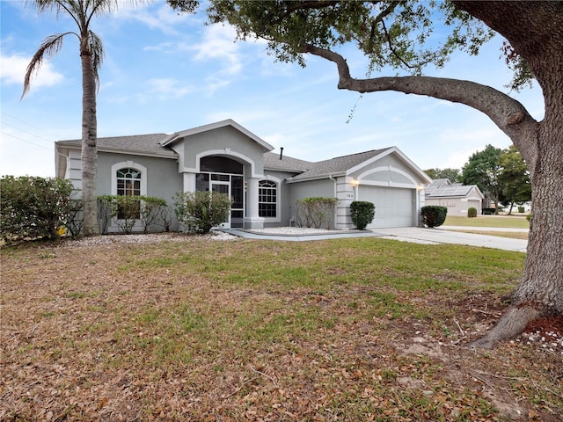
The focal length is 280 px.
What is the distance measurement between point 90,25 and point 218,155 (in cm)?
617

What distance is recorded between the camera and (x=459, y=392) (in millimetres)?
2135

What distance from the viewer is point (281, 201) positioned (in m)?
16.3

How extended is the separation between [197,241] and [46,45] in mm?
8210

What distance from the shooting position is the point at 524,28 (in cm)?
291

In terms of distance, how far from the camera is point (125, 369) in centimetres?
252

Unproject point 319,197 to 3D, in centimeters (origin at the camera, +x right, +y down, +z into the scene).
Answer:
(193, -69, 1437)

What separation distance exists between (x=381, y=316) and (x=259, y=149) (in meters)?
11.2

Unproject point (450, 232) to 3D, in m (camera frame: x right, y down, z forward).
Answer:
(8.04, 1.02, 13.49)

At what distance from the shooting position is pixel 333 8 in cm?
629

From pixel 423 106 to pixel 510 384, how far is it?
35.4 feet

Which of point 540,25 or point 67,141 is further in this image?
point 67,141

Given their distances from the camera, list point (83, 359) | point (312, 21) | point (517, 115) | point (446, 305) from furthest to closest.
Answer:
point (312, 21) > point (446, 305) > point (517, 115) > point (83, 359)

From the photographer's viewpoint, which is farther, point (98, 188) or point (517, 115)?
point (98, 188)

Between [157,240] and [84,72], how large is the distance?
6150mm

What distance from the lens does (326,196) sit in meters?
14.5

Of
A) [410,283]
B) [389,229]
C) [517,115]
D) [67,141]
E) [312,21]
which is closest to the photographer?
[517,115]

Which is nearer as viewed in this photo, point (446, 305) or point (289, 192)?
point (446, 305)

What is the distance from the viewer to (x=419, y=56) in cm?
700

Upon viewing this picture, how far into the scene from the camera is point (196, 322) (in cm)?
342

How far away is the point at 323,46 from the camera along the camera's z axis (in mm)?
6758

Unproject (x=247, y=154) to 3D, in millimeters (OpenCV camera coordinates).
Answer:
(-1588, -2660, 13320)

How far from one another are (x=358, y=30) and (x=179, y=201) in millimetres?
8872
